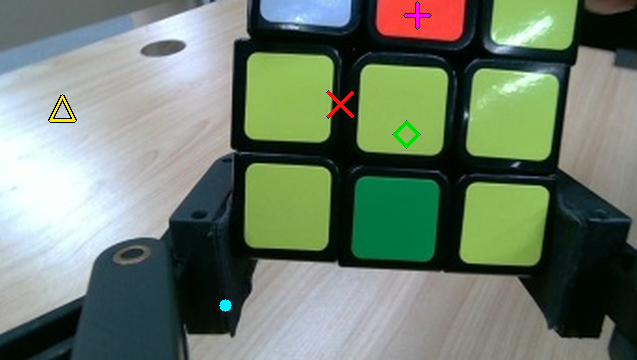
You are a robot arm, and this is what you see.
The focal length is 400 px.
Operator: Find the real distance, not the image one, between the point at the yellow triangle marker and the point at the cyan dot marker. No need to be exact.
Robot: 14 in.
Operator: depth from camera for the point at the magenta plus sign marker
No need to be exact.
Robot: 3 in.
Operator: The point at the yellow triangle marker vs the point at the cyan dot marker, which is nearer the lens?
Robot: The point at the cyan dot marker.
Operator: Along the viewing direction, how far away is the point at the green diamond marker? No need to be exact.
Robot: 3 in.
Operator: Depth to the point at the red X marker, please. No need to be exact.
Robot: 3 in.
